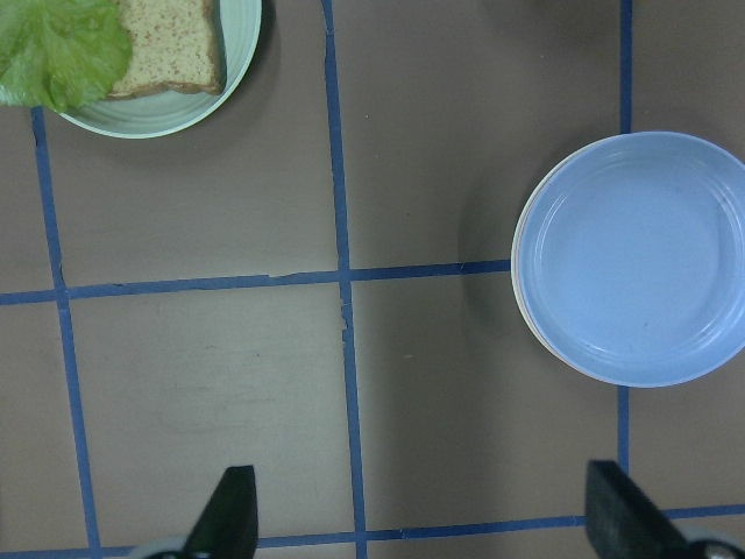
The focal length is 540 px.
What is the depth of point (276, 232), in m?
0.458
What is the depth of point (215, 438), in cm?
48.2
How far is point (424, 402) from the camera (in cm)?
48.1
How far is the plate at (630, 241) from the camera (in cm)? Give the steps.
Real size ~ 20.4 cm
Edge pixels: (628, 134), (628, 384)
Apparent size = 384 - 134 = 250 px
Distance from the camera = focal length * real size / apparent size = 540 * 20.4 / 250 = 44.1 cm
